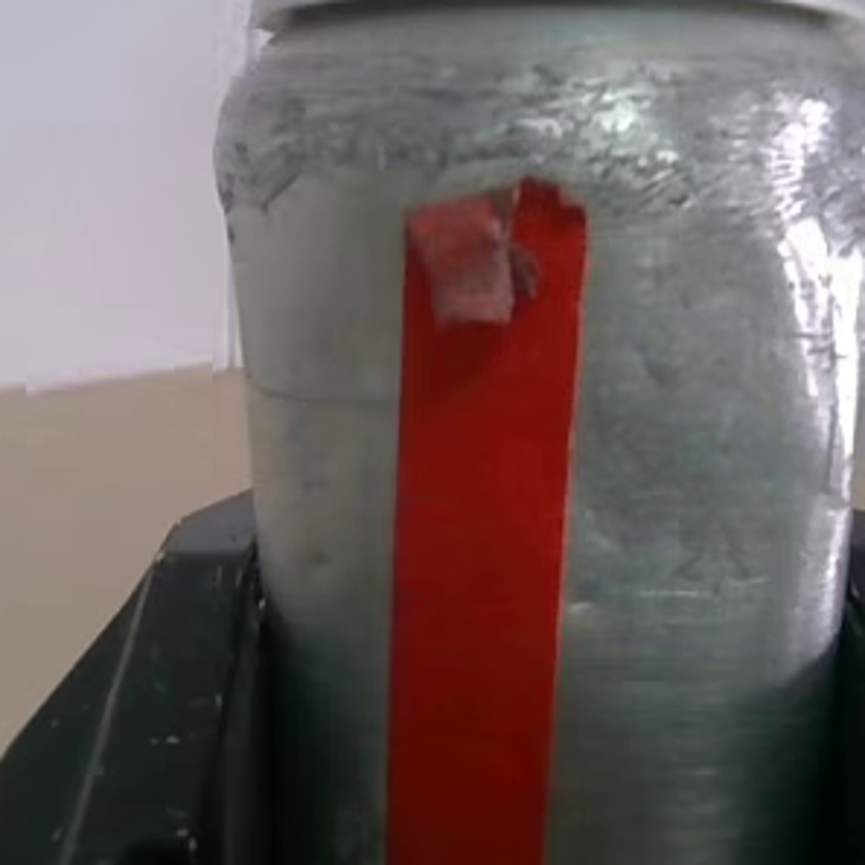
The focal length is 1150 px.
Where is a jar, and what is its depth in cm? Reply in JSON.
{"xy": [557, 540], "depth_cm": 6.2}
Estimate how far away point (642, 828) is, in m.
0.07
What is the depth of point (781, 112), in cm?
6.1
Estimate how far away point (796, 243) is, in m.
0.06
